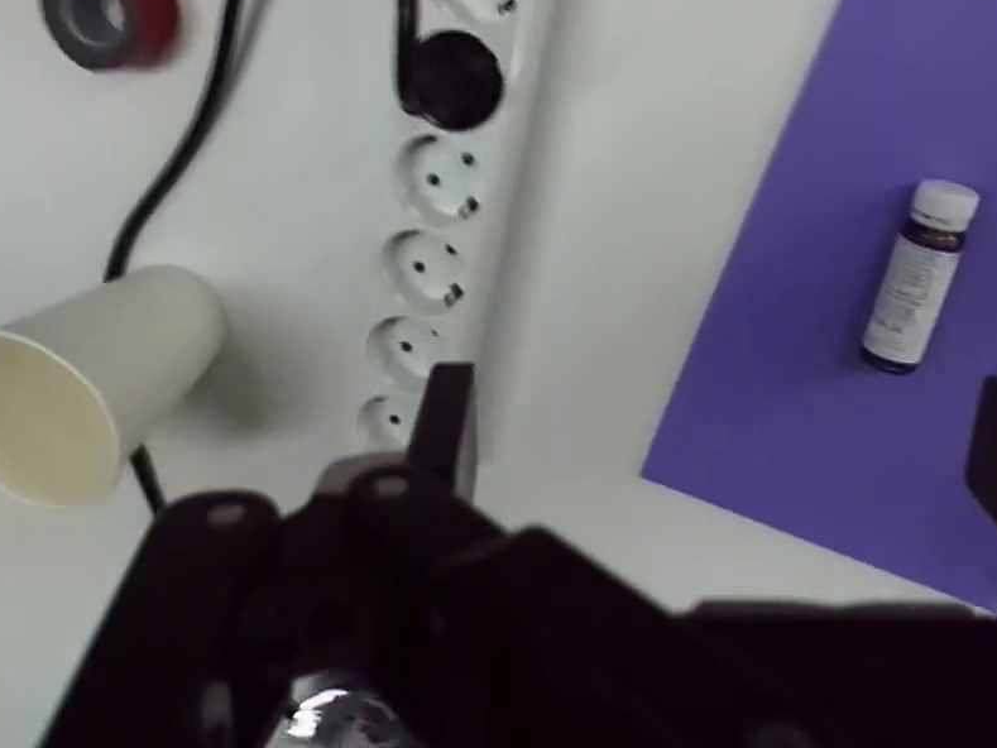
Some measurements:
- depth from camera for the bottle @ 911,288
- The depth is 36.3cm.
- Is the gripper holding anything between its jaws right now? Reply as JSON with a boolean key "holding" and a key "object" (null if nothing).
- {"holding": false, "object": null}
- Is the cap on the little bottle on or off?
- It's on
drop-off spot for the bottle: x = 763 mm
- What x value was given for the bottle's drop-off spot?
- 763 mm
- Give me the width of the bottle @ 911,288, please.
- It's about 2.5cm across.
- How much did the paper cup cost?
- I can't tell the cup's price from a photo.
